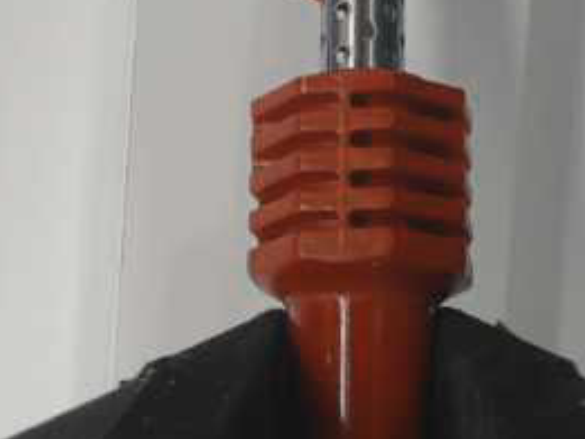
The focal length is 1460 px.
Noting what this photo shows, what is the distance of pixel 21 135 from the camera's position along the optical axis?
0.726 ft

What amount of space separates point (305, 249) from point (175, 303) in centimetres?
6.1

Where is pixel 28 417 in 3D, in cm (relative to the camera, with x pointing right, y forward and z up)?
(-4.0, 22.1, -3.0)

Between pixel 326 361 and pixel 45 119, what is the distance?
0.086 m

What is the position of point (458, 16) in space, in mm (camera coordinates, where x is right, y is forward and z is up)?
(24, 211, 29)

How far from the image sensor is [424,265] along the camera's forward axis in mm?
150

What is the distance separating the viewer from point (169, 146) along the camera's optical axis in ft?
0.683

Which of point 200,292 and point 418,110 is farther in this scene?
point 200,292

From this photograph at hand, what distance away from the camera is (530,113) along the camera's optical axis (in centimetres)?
22.9

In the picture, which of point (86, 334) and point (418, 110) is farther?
point (86, 334)

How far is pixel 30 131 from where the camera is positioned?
0.727 feet

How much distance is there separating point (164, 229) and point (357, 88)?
0.204 ft

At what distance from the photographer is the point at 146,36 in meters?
0.208

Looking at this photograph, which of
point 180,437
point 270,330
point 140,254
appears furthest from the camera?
point 140,254

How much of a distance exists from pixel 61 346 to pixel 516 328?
0.071 m

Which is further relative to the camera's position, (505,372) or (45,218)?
(45,218)

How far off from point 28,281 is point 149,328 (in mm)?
24

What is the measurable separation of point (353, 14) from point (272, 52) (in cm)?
5.2

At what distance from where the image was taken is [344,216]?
5.93 inches

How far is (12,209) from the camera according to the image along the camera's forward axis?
0.221 meters

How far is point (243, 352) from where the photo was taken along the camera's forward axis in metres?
0.135

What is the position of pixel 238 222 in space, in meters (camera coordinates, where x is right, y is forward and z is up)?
(-0.008, 0.209, -0.001)

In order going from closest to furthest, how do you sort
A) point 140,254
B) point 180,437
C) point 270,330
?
point 180,437
point 270,330
point 140,254
